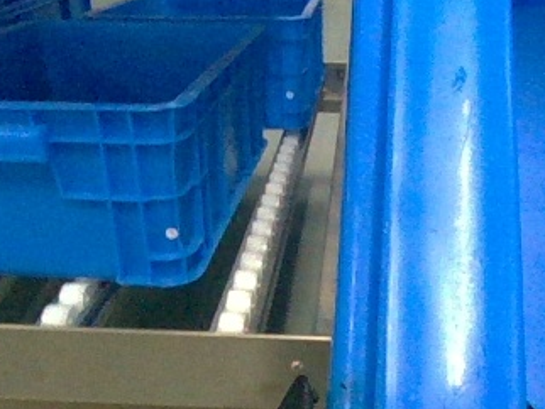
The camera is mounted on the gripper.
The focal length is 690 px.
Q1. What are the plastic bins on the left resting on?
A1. They are resting on a rack with tracks of small white rollers.

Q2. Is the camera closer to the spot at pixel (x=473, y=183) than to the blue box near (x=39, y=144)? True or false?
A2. True

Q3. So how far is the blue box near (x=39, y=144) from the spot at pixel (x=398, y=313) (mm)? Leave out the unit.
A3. 523

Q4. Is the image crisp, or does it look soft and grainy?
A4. The image looks soft and grainy.

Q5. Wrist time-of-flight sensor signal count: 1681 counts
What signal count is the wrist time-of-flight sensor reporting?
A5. The wrist time-of-flight sensor is reporting 1681 counts.

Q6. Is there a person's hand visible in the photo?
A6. No, there is no person's hand visible in the photo.

